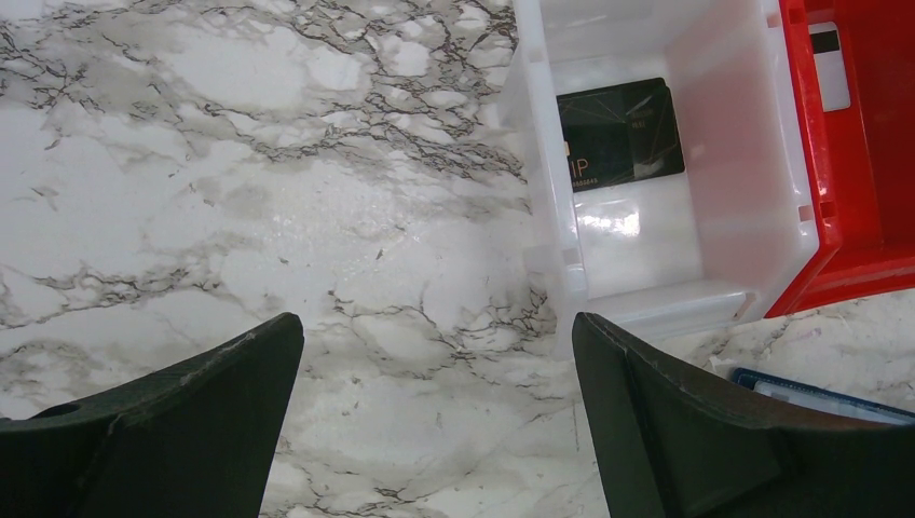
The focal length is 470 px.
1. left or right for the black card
right
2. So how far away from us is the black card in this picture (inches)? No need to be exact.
11 in
